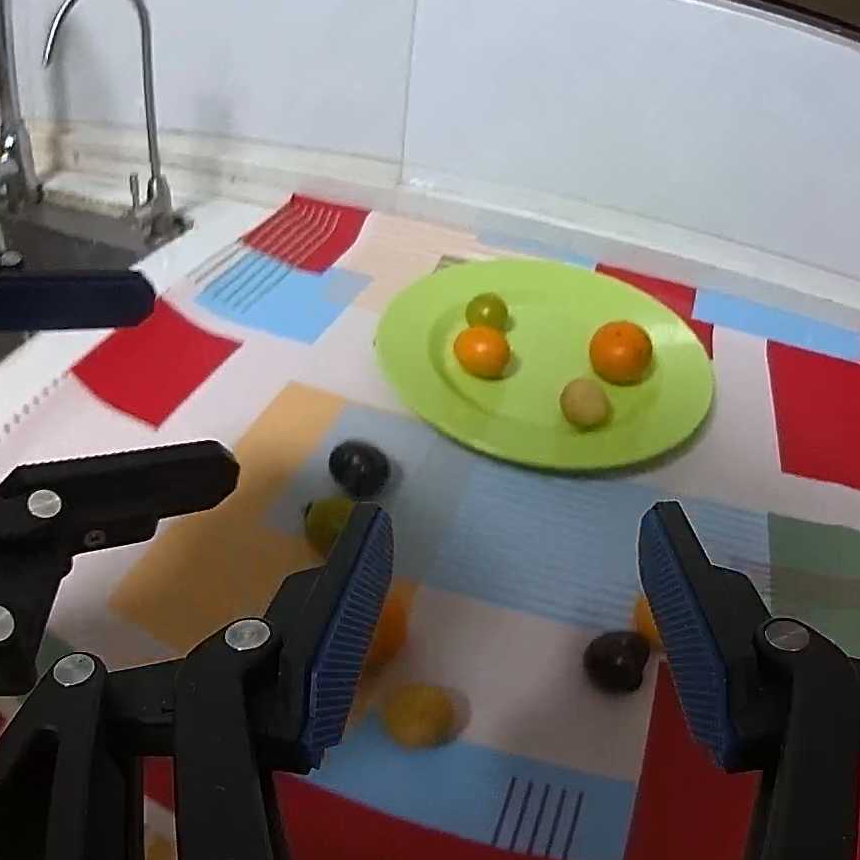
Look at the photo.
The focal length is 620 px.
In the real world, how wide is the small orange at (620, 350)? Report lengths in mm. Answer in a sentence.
The small orange at (620, 350) has a width of 40 millimetres.
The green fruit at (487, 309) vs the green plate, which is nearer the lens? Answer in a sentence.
Of the green fruit at (487, 309) and the green plate, the lower depth value goes to the green plate.
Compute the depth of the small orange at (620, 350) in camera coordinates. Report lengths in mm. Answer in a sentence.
From the lens, the small orange at (620, 350) is about 376 millimetres away.
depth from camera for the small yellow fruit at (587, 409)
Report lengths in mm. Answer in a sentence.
The distance from the camera to the small yellow fruit at (587, 409) is 343 millimetres.
